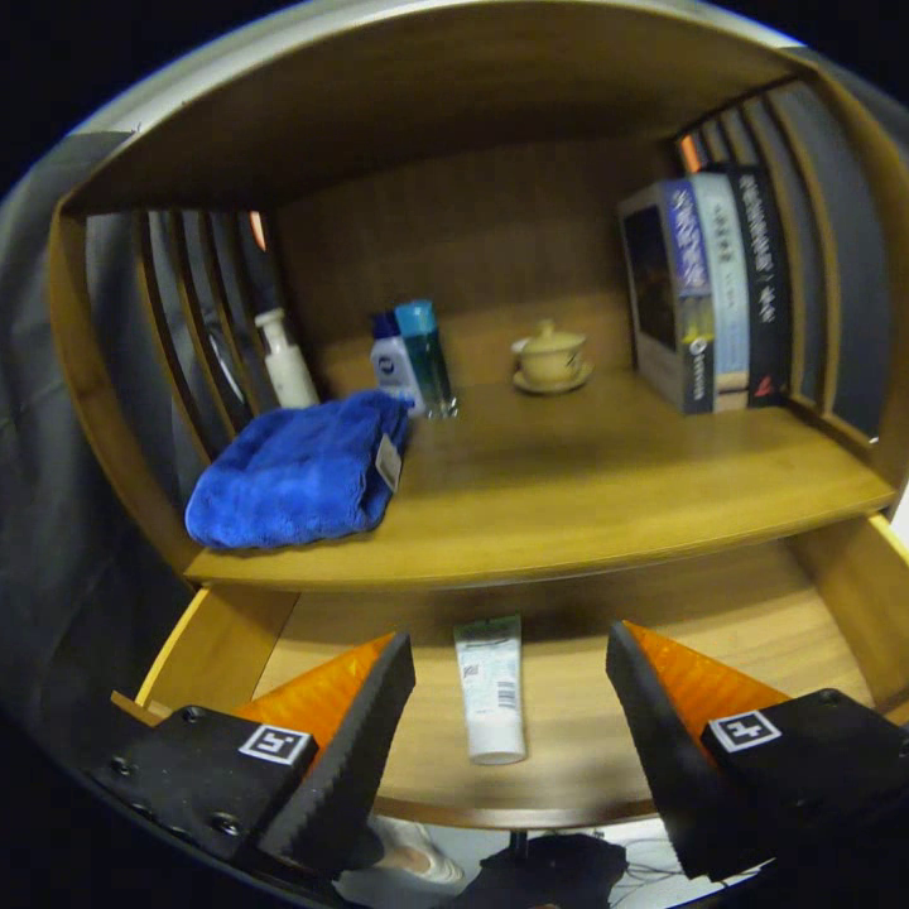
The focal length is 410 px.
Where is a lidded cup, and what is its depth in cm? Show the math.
Location: (551, 357)
Opposite edges: (518, 353), (582, 353)
Span in pixels = 582 − 518 = 64 px
True span ≈ 7.1 cm
Distance = focal length × true span / span in pixels = 410 × 7.1 / 64 = 45.5 cm
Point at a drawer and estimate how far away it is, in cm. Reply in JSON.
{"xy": [570, 772], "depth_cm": 19.9}
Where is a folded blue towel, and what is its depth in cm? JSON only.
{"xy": [299, 477], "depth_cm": 27.3}
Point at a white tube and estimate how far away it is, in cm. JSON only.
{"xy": [493, 689], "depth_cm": 24.7}
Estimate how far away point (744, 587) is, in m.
0.310
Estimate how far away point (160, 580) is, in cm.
24.8
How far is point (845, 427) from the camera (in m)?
0.248
